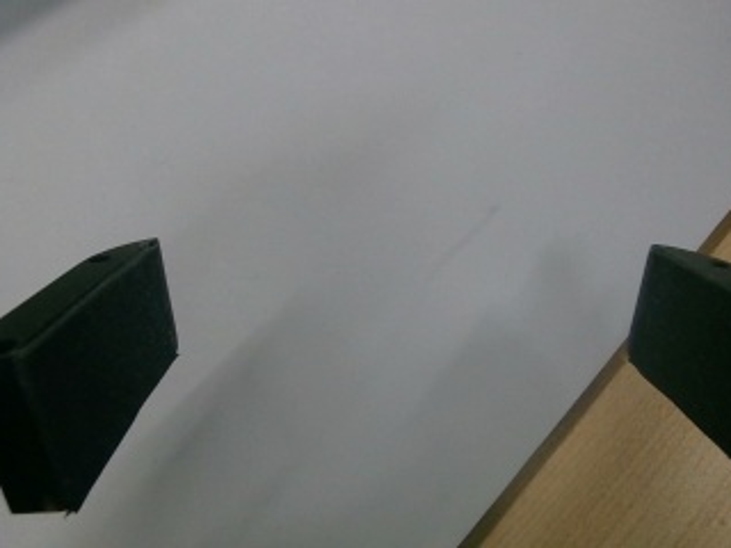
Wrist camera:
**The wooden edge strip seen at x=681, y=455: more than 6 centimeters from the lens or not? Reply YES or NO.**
YES

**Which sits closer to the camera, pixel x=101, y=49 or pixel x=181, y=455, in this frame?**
pixel x=181, y=455

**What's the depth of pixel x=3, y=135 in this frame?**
15 centimeters

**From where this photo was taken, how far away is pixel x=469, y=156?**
14 centimeters

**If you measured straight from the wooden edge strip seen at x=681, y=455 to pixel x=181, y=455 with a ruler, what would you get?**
12 centimeters

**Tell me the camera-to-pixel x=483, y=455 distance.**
11 centimeters

